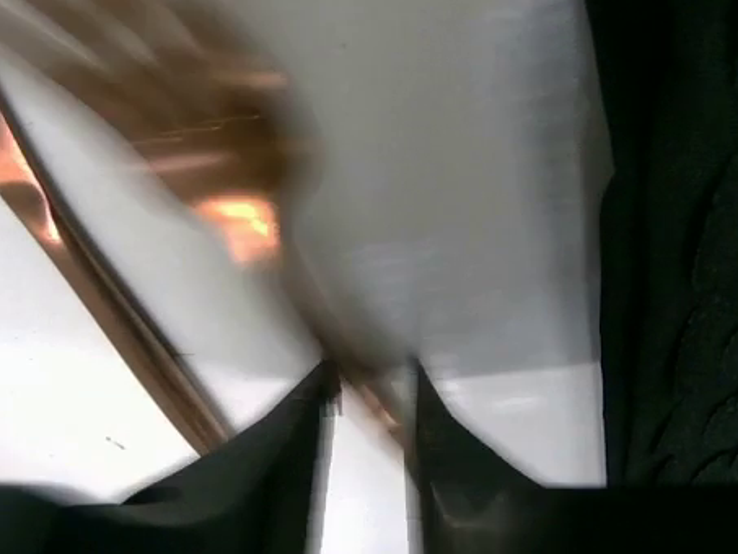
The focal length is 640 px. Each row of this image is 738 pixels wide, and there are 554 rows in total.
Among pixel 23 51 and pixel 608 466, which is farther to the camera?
pixel 608 466

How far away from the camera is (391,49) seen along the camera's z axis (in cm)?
8.2

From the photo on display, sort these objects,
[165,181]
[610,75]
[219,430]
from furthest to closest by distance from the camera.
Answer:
1. [219,430]
2. [165,181]
3. [610,75]

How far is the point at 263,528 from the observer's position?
0.272ft

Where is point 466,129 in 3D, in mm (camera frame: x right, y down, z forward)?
(14, -21, 92)

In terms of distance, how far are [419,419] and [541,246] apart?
0.121ft

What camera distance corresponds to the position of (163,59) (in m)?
0.084

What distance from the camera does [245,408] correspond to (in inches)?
6.37

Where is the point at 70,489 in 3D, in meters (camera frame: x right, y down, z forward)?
(-0.098, 0.070, 0.209)

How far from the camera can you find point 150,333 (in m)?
0.134

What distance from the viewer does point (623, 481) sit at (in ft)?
0.585

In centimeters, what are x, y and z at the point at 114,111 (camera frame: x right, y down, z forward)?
(-3.5, -2.3, 9.0)

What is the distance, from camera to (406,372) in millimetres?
146

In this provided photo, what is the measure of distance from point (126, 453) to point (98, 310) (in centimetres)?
7.7

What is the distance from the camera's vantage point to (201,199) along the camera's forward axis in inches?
4.09

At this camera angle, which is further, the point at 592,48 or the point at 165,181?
the point at 165,181

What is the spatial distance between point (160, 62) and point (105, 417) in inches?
4.47

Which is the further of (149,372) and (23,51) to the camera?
(149,372)

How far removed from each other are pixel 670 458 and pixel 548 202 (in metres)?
0.105

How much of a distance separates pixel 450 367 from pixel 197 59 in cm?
8.8

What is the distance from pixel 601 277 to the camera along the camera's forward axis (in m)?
0.111

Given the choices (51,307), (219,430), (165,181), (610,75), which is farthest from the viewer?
(219,430)
